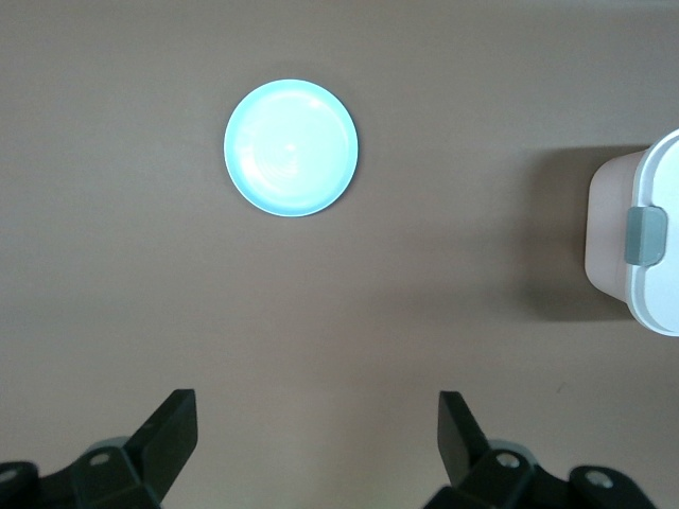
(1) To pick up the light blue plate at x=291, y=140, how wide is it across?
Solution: Best guess: 18.6cm.
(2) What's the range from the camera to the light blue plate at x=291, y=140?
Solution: Maybe 58.2cm.
